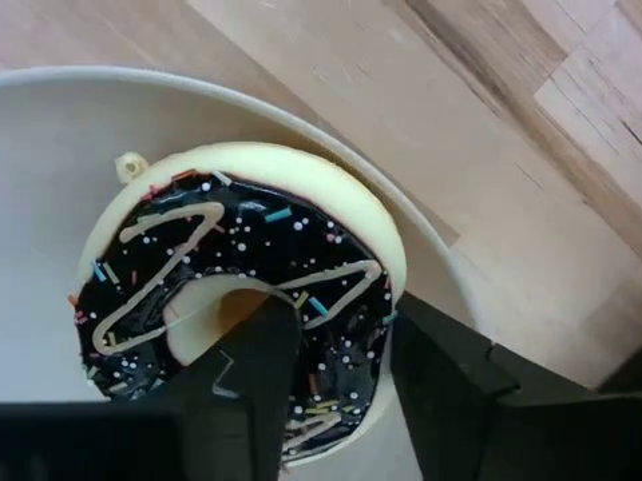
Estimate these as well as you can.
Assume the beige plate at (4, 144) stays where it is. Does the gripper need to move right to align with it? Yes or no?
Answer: no
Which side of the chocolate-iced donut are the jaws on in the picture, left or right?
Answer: right
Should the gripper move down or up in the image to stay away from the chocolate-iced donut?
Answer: down
